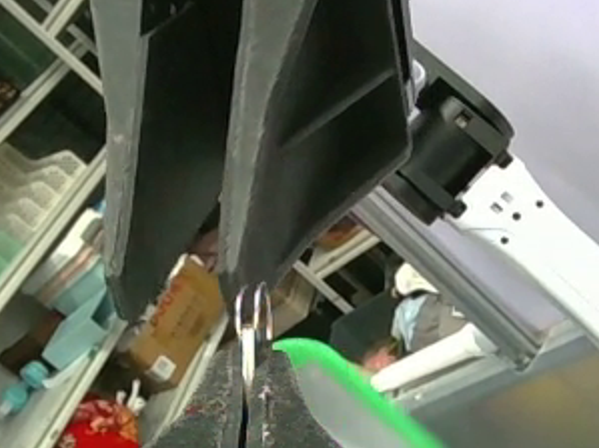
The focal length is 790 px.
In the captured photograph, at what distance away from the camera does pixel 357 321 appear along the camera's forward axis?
271.5 centimetres

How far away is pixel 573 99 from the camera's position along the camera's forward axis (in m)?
0.752

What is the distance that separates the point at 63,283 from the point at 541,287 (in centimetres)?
204.8

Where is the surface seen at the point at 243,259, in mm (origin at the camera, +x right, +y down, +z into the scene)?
(-11, 7, 156)

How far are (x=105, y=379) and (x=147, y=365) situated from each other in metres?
0.129

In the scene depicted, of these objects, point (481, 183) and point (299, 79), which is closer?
point (299, 79)

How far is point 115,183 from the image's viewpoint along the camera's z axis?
0.556 ft

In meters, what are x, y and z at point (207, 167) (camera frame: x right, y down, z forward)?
(-0.023, -0.014, 0.196)

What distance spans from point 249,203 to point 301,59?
0.118ft

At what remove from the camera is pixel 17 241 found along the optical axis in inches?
91.04

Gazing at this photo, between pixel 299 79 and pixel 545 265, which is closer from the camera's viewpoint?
pixel 299 79

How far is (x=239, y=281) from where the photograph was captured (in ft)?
0.509

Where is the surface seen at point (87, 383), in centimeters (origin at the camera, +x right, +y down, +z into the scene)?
(-59.0, 44.3, 215.7)

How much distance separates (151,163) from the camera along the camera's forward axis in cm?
17.4

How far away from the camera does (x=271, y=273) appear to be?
0.541ft

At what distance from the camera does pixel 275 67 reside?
0.164 metres

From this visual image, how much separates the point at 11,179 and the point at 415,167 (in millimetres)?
2249

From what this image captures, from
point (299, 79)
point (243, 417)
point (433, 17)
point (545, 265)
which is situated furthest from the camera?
point (433, 17)

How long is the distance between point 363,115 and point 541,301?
0.768 m

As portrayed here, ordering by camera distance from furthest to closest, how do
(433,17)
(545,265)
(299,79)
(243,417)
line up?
(433,17) > (545,265) > (299,79) > (243,417)

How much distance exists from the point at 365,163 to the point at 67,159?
258.2 centimetres

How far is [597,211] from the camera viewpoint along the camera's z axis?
2.699 ft
